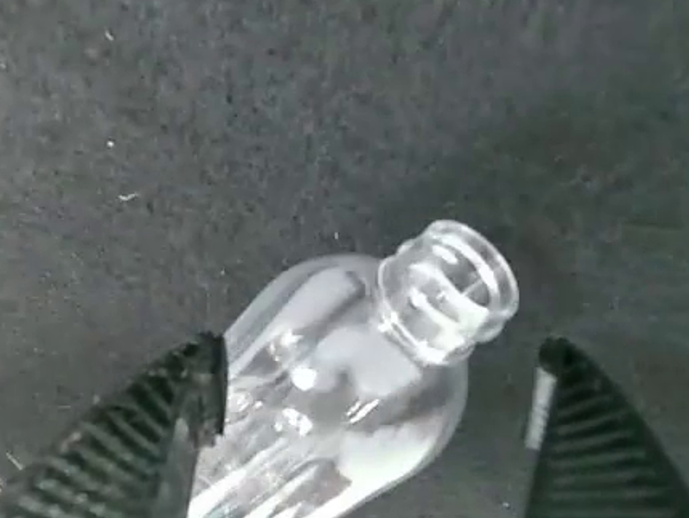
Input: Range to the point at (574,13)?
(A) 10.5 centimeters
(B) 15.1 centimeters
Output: (A)
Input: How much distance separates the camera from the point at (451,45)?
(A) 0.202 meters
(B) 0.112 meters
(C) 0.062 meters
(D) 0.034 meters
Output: (B)
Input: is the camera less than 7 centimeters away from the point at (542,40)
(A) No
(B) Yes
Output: (A)
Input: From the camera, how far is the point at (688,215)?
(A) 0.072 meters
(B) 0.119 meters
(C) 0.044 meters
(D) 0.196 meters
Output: (B)
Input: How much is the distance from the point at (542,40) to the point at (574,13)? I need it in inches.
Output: 0.2 inches
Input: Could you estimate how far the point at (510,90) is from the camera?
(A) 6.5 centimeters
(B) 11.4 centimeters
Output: (B)
